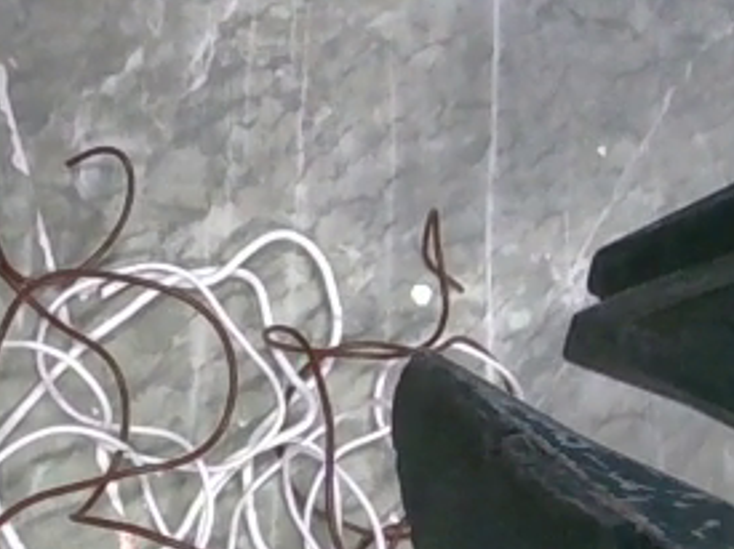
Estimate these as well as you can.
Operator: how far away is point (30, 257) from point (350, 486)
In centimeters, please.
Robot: 11.7 cm
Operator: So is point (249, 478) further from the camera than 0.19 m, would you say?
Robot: yes
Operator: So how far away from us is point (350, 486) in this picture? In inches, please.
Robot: 13.6 in
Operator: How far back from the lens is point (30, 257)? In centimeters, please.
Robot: 29.2 cm
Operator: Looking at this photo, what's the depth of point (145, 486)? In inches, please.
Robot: 11.7 in
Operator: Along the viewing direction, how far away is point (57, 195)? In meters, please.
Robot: 0.299 m
